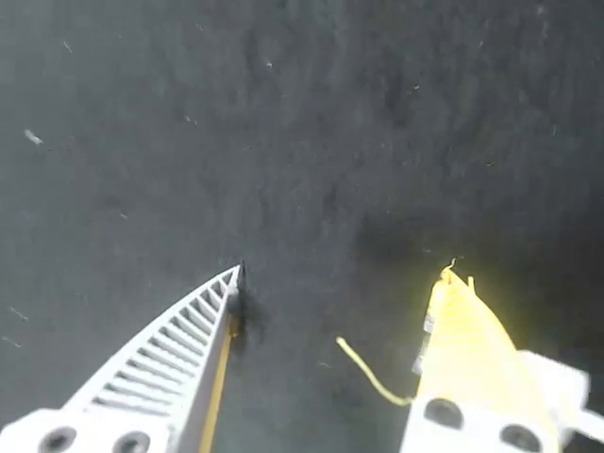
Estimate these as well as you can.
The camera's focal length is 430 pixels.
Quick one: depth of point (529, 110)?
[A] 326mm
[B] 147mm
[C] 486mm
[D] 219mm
[B]
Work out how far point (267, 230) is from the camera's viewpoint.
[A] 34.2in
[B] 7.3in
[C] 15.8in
[B]
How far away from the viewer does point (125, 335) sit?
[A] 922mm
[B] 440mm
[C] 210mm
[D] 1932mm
[C]
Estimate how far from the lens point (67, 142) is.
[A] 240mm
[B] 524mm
[A]
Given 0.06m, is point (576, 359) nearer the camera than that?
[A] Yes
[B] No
[B]
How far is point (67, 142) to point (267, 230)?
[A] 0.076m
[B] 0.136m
[B]
